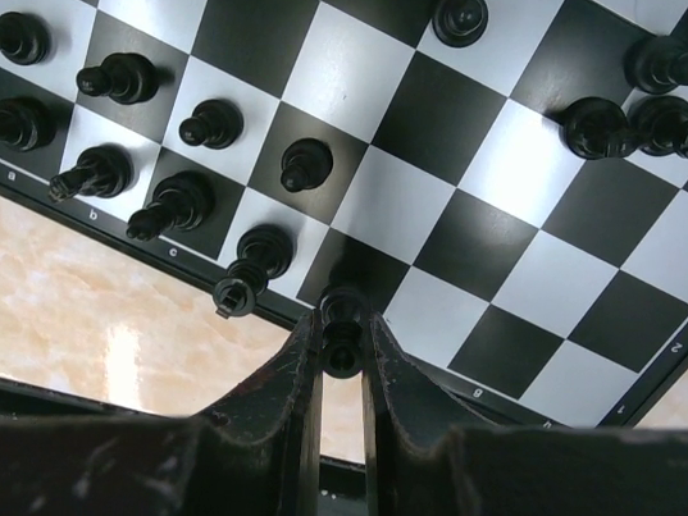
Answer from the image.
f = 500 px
### What's the range from the camera to the spot at pixel [346, 176]?
A. 0.166 metres
B. 0.086 metres
C. 0.320 metres
D. 0.045 metres
A.

### Would the spot at pixel [333, 346] be farther from the viewpoint than the spot at pixel [378, 352]?
A. No
B. Yes
B.

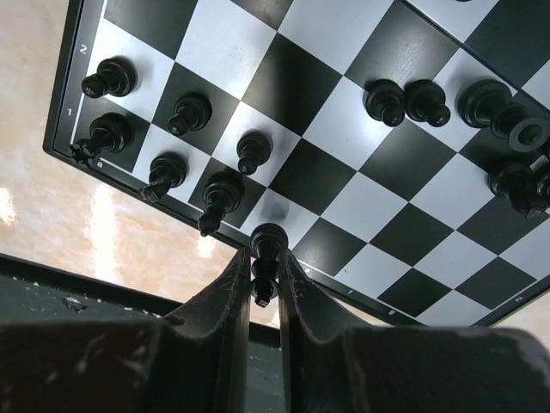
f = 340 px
### What's the range from the camera to the spot at pixel [384, 212]?
A. 0.172 metres
B. 0.094 metres
A.

### Would the spot at pixel [311, 269] be farther from the viewpoint than the spot at pixel [326, 145]?
A. No
B. Yes
B.

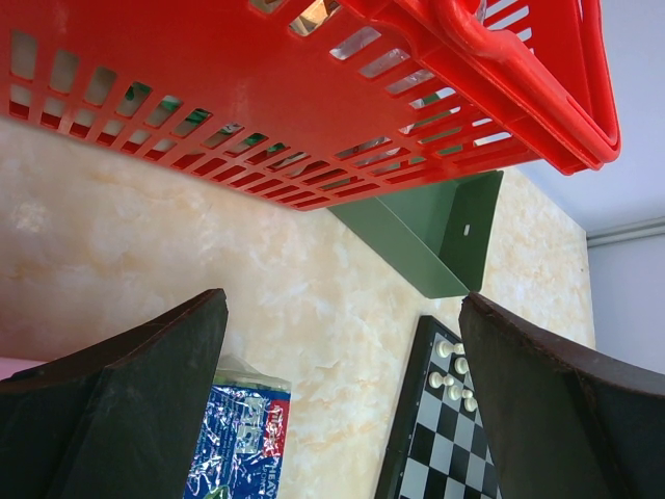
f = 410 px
### What's the range from the camera to the spot at pixel [184, 141]?
A. 0.239 metres
B. 0.408 metres
C. 0.695 metres
A.

### Would the spot at pixel [446, 42] be farther from the viewpoint than the spot at pixel [3, 353]?
A. Yes
B. No
B.

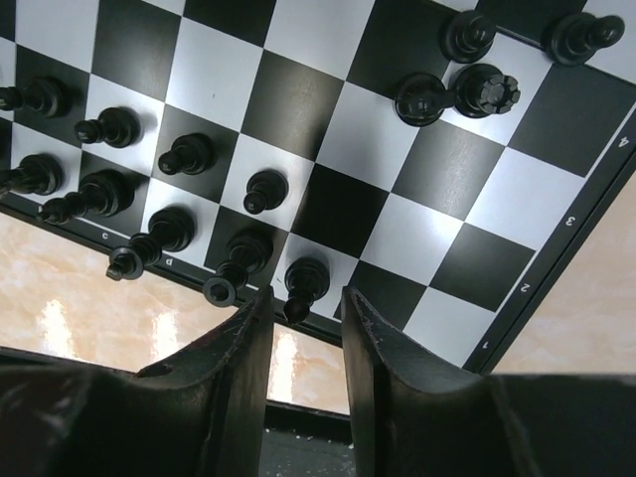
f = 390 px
### What's the range from the camera to the spot at pixel [308, 290]?
A. 0.318 metres
B. 0.037 metres
C. 0.076 metres
D. 0.156 metres
D.

### Would the spot at pixel [206, 253] be farther from the viewpoint than the spot at pixel [355, 402]?
A. No
B. Yes
B.

